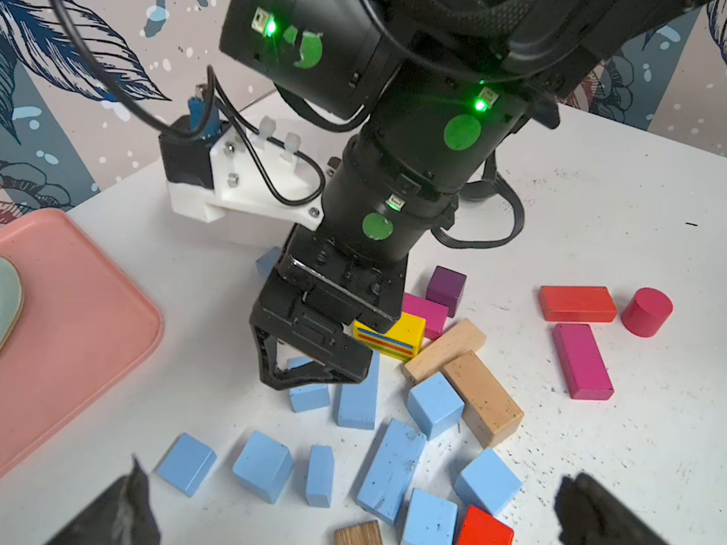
Going to the light blue block at pixel (389, 476) after the red block at pixel (570, 304), would the gripper head right or left?

Left

If a scanner read this picture from top to bottom, which of the light blue block at pixel (389, 476) or the red block at pixel (570, 304) would get scanned first?

The red block

Would it be wrong to deny that the light blue block at pixel (389, 476) is to the right of the red block at pixel (570, 304), from the camera's perspective?

No

